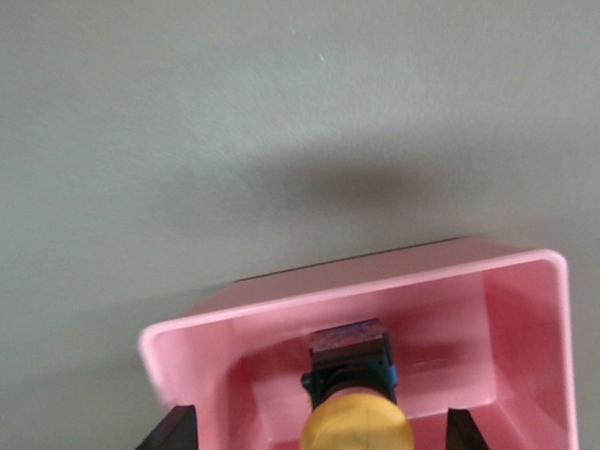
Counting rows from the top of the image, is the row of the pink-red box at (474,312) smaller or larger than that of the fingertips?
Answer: The row number is smaller for the pink-red box at (474,312).
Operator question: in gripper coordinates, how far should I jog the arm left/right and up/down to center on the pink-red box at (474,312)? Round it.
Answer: The gripper should go 0.07 metres to the right and 0.03 metres up.
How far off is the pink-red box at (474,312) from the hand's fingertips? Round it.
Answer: Around 0.10 metres to the pink-red box at (474,312).
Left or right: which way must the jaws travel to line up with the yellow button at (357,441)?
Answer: Easy: right.
